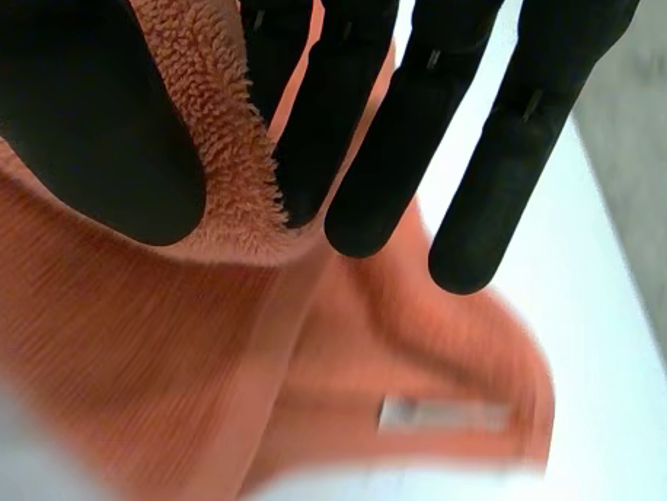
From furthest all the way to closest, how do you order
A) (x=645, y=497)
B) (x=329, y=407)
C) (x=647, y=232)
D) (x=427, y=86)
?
(x=647, y=232) > (x=645, y=497) > (x=329, y=407) > (x=427, y=86)

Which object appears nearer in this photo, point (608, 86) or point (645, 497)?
point (645, 497)

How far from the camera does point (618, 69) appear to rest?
21.47 inches

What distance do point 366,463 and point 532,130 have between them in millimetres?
163

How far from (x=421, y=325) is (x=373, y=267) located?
0.034 m

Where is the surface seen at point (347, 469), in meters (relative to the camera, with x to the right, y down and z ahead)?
(0.005, 0.088, 0.227)

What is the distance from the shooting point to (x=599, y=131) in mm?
559

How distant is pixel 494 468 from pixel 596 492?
0.121 m

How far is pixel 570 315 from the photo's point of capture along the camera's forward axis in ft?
1.384

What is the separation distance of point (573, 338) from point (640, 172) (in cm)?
20.9

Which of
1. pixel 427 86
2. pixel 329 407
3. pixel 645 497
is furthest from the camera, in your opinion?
pixel 645 497

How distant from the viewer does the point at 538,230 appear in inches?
16.90

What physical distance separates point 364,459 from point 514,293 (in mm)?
182

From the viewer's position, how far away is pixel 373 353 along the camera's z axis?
24.8 cm

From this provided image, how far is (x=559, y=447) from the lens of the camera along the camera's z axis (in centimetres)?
35.2

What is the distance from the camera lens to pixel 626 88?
54.2cm

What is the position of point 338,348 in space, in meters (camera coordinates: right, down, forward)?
(0.002, 0.040, 0.235)

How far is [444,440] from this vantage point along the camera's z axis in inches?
10.35

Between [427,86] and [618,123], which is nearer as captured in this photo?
[427,86]

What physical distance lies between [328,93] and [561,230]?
1.238 feet

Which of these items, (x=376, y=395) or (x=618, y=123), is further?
(x=618, y=123)

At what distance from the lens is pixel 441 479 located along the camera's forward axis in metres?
0.266

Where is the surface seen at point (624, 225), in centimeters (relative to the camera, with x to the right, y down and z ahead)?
(26.4, -2.3, 54.8)
